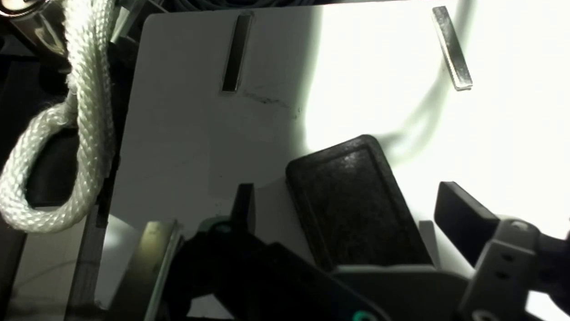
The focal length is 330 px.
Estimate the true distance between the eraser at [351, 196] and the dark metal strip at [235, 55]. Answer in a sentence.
The eraser at [351, 196] and the dark metal strip at [235, 55] sit about 4.9 inches from each other.
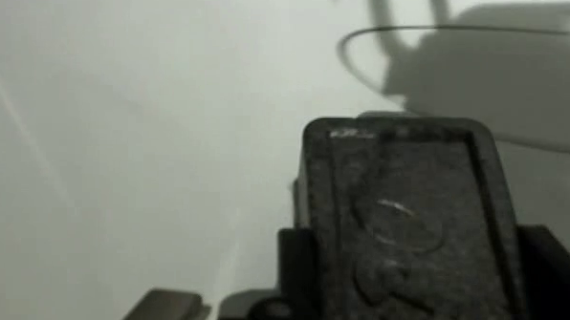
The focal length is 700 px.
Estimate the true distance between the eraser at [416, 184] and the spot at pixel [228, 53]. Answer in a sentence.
The eraser at [416, 184] and the spot at pixel [228, 53] sit about 8.5 inches from each other.
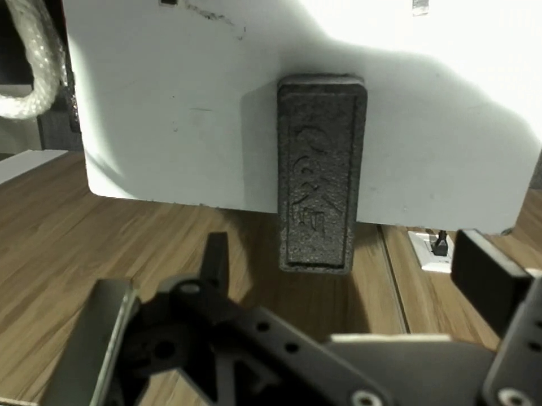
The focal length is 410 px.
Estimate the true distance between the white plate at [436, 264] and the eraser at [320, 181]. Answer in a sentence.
The white plate at [436, 264] and the eraser at [320, 181] sit about 23.9 inches from each other.
